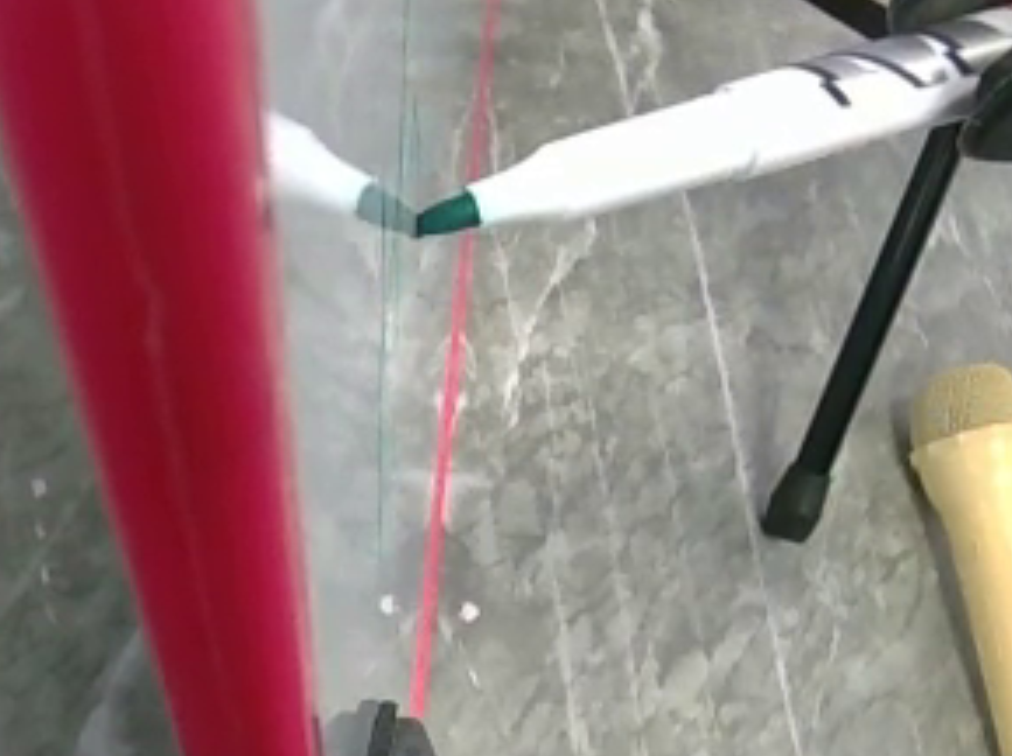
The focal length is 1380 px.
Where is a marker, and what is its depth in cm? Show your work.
Pixel: (782, 120)
Edge pixels: (417, 226), (1011, 50)
Size in the image = √((1011 − 417)² + (226 − 50)²) = 620 px
Real size ≈ 6.5 cm
Distance from the camera = focal length × real size ÷ size in the image = 1380 × 6.5 ÷ 620 = 14.5 cm
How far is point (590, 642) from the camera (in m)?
0.411
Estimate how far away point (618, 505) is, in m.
0.438
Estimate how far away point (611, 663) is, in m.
0.415
